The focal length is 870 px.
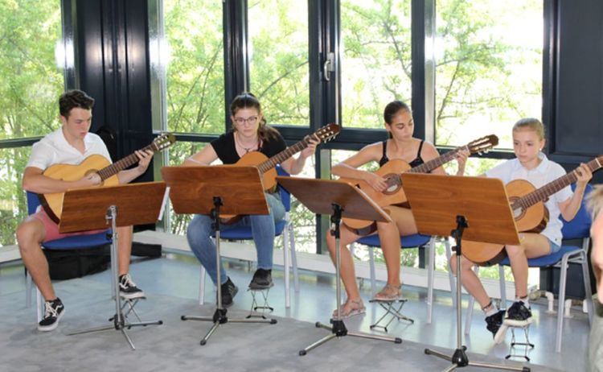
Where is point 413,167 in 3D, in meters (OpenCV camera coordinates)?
(0.58, -0.10, 4.52)

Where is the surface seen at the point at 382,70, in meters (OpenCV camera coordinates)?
(0.48, -0.68, 5.18)

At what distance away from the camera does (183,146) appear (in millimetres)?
6312

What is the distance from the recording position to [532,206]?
13.1 feet

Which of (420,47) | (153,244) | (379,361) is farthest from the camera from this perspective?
(153,244)

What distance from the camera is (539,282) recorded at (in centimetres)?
474

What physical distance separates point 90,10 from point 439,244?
303 cm

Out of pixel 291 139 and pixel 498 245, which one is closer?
pixel 498 245

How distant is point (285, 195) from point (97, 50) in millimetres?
2202

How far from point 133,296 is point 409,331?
1.45 meters

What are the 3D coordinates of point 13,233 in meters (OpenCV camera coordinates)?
(-1.97, 0.32, 5.96)

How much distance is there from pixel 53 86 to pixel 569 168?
3576 mm

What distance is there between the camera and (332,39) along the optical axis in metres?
5.37

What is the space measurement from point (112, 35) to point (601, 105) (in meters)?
3.55

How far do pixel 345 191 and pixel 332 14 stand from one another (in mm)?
1929

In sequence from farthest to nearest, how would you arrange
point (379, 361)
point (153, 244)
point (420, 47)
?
point (153, 244) → point (420, 47) → point (379, 361)

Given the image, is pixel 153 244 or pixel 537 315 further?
pixel 153 244

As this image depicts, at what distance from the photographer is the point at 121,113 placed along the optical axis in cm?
643

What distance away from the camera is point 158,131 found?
643cm

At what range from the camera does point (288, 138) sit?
18.4 ft

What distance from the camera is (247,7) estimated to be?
5.84 meters

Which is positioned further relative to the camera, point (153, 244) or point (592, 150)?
point (153, 244)

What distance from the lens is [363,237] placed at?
4.54 metres
